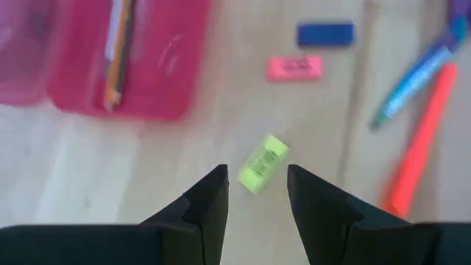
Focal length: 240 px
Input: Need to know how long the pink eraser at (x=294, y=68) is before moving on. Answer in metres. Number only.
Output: 0.048
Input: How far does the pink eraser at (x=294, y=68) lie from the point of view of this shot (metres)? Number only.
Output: 0.214
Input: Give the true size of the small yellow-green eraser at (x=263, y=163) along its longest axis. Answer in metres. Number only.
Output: 0.050
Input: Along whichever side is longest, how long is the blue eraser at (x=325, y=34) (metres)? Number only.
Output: 0.050
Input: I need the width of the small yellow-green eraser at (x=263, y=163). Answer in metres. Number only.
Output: 0.024
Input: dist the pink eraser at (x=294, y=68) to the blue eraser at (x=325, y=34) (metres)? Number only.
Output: 0.042
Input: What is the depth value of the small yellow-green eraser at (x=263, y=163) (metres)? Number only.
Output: 0.203
